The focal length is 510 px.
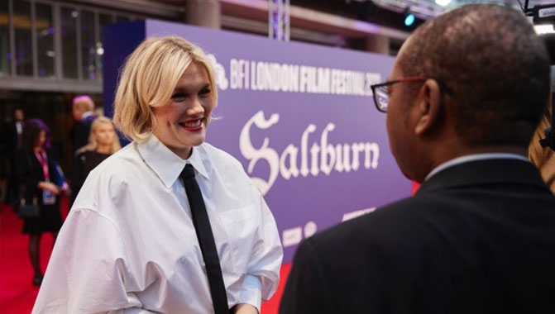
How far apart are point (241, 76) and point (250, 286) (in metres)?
2.71

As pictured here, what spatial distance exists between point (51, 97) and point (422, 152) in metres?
10.7

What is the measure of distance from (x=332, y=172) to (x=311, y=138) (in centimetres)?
46

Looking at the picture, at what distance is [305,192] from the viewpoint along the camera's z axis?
4.68 meters

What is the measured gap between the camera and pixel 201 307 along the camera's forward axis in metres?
1.36

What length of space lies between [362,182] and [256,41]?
2.01 m

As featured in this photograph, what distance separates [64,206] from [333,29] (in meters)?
6.69

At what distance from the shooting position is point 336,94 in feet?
16.5

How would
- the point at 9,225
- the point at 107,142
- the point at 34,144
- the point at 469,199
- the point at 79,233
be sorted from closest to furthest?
the point at 469,199 < the point at 79,233 < the point at 107,142 < the point at 34,144 < the point at 9,225

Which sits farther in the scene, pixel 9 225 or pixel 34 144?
pixel 9 225

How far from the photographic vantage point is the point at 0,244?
18.7 ft

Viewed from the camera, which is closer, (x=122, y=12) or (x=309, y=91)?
(x=309, y=91)

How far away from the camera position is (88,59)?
867 centimetres

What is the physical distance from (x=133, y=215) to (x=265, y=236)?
446mm

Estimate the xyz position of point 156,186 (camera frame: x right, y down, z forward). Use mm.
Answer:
(-327, 79, 1393)

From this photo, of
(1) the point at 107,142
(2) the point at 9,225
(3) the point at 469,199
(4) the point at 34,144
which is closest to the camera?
(3) the point at 469,199

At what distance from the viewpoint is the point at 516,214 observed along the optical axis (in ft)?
1.99

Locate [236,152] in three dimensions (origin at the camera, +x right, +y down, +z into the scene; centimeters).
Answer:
(-31, -4, 399)

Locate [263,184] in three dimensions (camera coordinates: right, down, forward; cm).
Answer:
(-12, 23, 424)

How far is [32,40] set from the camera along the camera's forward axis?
26.0ft

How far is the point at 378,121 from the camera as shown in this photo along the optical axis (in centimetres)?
559

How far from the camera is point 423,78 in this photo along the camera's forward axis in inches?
27.4

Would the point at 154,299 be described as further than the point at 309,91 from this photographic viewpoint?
No
